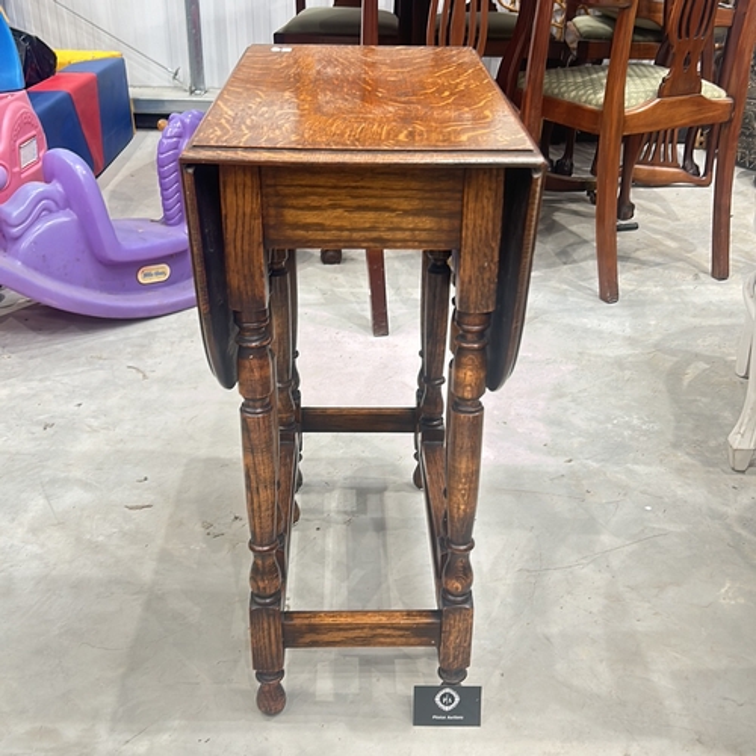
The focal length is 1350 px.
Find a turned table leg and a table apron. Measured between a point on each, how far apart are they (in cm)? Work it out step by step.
Turned table leg: at (262, 504), depth ≈ 163.3 cm
Table apron: at (363, 206), depth ≈ 147.4 cm
Offset in the image plane ≈ 36.1 cm
Depth offset = 163.3 − 147.4 = 15.9 cm
Straight-line distance = √(offset in the image plane² + depth offset²) = √(36.1² + 15.9²) = 39.4 cm
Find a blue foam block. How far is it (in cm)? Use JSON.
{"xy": [111, 102], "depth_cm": 416.0}
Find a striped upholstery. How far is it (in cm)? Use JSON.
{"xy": [596, 85], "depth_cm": 289.9}
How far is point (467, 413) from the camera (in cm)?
157.9
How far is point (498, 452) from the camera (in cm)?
230.0
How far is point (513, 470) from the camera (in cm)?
224.7
